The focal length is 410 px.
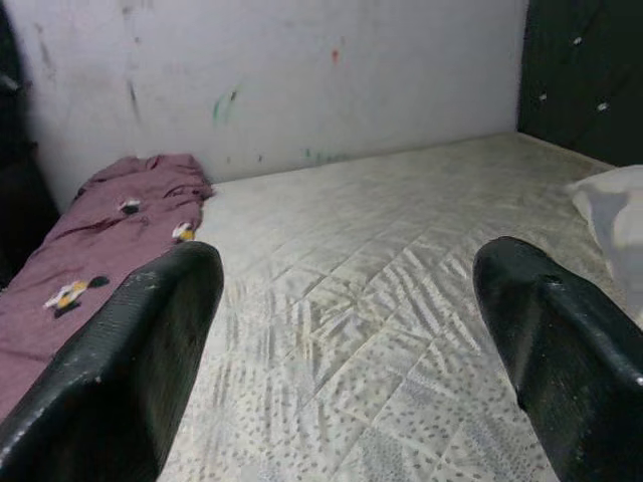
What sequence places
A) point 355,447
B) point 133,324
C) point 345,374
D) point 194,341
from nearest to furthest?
point 133,324 → point 194,341 → point 355,447 → point 345,374

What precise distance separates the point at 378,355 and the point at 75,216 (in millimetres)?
1013

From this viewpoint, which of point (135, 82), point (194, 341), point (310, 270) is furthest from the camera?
point (135, 82)

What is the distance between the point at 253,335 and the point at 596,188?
0.741 m

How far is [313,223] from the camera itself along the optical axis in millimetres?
1090

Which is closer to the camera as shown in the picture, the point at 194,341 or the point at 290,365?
the point at 194,341

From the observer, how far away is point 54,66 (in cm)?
128.1

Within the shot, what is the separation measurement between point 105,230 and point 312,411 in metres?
0.868

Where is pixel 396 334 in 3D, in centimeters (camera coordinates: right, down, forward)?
(11.6, 15.5, 67.3)

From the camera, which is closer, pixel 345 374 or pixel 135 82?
pixel 345 374

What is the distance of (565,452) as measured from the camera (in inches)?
2.73

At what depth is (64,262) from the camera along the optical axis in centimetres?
100.9

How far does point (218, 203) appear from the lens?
4.294ft

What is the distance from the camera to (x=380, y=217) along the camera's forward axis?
1.071 meters

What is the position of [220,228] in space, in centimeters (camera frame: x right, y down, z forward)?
(-28.7, -3.1, 113.3)

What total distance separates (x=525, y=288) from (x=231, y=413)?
0.575 meters

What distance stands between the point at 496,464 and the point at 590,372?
19.46 inches

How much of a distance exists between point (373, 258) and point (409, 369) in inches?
12.82

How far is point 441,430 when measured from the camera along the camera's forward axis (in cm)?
51.2

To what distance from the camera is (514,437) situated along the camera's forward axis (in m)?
0.493

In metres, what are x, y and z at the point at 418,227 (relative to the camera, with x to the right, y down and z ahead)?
(0.224, -0.030, 0.992)

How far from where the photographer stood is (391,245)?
93.4 centimetres

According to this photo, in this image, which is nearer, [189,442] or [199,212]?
[189,442]
